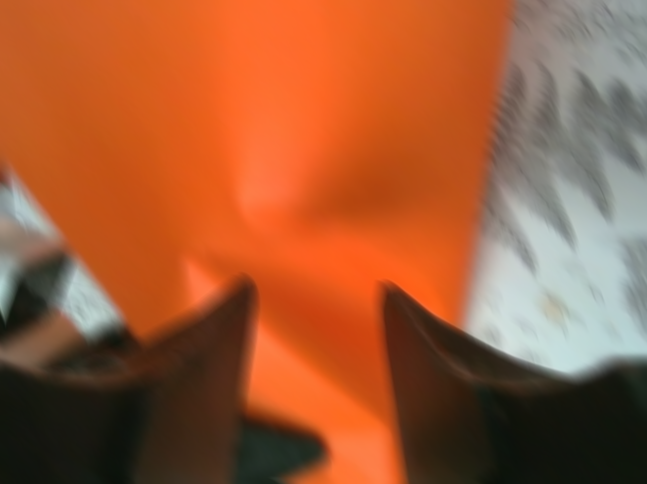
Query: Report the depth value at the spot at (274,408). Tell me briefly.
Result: Looks like 20 cm.
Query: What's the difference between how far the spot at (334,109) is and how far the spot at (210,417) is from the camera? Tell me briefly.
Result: Roughly 10 cm.
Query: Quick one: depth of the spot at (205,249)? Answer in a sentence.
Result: I'd estimate 19 cm.
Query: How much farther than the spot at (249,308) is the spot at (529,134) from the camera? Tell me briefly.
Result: Just about 5 cm.
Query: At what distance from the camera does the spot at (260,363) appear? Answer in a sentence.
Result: Its depth is about 20 cm.
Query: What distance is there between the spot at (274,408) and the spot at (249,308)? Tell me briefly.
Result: Just about 9 cm.
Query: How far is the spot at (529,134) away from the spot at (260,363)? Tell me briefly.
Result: 16 cm or so.
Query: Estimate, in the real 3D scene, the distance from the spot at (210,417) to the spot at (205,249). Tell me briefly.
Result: Roughly 11 cm in a straight line.
